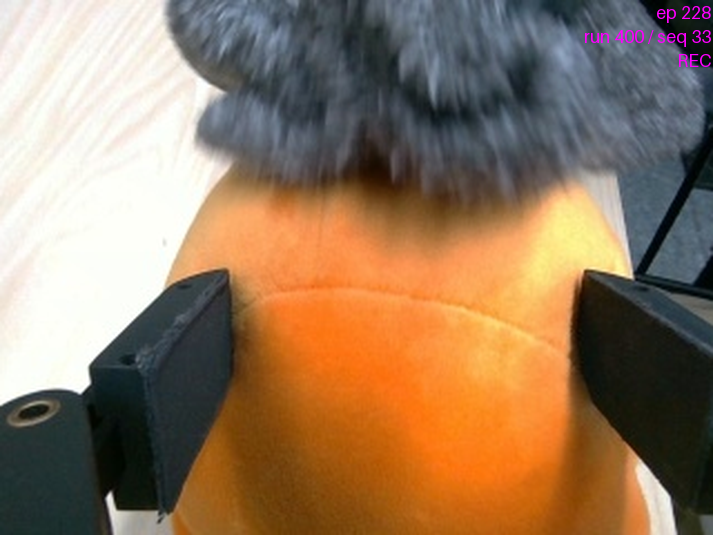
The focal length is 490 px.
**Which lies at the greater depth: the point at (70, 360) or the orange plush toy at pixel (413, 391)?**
point at (70, 360)

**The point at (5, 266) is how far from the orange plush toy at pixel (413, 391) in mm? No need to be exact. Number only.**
200

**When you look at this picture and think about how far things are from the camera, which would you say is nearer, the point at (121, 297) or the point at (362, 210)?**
point at (362, 210)

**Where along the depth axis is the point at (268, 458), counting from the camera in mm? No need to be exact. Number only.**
87

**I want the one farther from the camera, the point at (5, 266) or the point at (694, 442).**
point at (5, 266)

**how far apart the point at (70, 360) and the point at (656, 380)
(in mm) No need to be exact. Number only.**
188

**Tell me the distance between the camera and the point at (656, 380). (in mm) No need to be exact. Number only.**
73

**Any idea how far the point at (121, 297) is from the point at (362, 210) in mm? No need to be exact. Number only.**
149

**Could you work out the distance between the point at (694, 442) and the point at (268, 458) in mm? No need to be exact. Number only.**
67

